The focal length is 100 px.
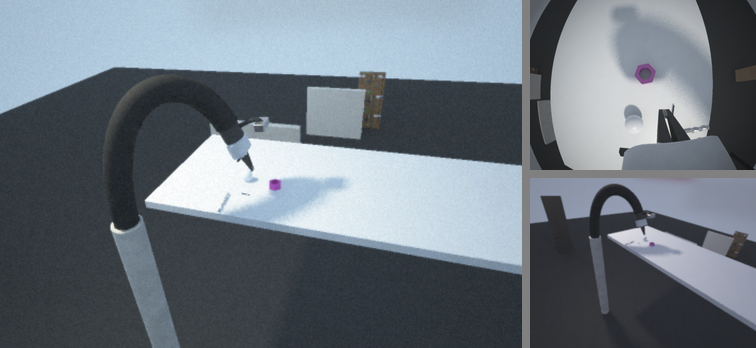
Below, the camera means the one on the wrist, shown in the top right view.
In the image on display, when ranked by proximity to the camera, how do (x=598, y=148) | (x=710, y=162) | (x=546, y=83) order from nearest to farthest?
(x=710, y=162)
(x=598, y=148)
(x=546, y=83)

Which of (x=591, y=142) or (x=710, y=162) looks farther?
(x=591, y=142)

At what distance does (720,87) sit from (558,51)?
5.513ft

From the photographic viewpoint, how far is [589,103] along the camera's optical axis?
215 millimetres

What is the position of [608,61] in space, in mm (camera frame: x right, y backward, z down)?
(-84, -217, -57)

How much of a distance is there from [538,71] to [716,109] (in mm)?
3658

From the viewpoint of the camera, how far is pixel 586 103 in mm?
216

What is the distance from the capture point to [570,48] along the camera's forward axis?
22.8cm

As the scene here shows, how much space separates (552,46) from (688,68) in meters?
2.48

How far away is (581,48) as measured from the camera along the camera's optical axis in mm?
225

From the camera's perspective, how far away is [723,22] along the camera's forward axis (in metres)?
1.13

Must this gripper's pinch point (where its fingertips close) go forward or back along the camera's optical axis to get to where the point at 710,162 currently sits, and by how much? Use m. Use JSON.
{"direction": "back", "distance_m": 0.097}

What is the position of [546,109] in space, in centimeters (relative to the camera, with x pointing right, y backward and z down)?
(-179.3, -109.3, 44.9)

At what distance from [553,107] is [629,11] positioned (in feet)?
1.30

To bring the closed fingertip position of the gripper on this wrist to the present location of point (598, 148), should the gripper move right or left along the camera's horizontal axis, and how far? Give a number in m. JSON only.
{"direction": "left", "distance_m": 0.154}

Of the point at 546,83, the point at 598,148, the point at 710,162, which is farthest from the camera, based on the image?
the point at 546,83

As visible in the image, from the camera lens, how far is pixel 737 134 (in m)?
1.01

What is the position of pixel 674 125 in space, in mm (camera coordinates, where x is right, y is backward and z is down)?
(34, -95, 45)

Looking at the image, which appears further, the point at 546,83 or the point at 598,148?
the point at 546,83

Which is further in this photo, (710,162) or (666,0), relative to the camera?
(666,0)

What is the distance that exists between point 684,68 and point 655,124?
14.6cm

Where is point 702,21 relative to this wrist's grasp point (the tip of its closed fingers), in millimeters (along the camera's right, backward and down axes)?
(155, -78, -232)

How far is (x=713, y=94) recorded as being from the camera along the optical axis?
1094 mm

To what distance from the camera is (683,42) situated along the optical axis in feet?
0.69

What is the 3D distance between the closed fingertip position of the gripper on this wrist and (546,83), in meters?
2.34

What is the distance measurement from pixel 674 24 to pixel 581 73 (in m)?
0.28

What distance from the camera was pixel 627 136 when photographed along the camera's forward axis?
20.6 centimetres
